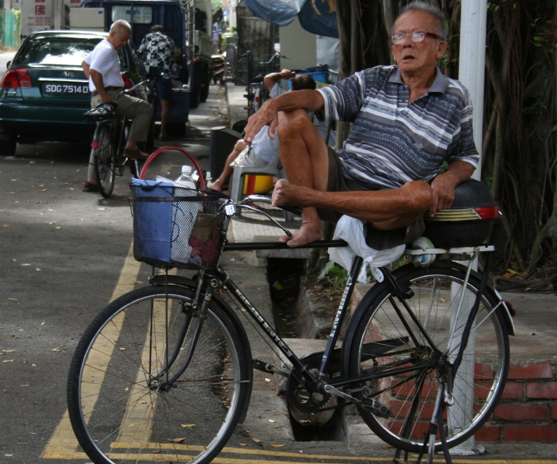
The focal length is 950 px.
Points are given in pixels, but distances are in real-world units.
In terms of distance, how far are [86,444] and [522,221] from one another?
377 cm

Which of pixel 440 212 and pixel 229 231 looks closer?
pixel 440 212

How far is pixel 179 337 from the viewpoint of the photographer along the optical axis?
3.58 meters

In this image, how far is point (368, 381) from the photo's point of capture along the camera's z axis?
3.93 metres

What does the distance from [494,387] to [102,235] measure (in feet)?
16.5

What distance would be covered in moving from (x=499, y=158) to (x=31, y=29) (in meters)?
23.2

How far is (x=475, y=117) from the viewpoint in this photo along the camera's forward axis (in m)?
4.09

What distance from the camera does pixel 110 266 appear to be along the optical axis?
7.41 metres

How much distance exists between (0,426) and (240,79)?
81.3 ft

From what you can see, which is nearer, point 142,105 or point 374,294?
point 374,294

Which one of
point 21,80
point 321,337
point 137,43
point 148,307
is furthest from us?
point 137,43

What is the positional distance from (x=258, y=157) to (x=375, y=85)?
460cm

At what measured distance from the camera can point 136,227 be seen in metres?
3.47

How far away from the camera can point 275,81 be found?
507 centimetres

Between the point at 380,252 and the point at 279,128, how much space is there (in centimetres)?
64

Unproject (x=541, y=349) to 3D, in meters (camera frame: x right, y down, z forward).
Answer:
(1.22, 0.55, 4.41)

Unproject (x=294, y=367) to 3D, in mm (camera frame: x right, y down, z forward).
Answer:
(64, 547, 3839)

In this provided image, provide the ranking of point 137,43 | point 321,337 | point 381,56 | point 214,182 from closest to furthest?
1. point 321,337
2. point 381,56
3. point 214,182
4. point 137,43

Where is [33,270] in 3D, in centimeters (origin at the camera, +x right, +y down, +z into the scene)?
(-183, 29, 711)

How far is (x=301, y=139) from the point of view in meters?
3.74

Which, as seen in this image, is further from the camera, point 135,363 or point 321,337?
point 321,337

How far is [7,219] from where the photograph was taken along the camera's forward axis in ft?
29.2

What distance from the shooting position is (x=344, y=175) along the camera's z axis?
3.95 metres
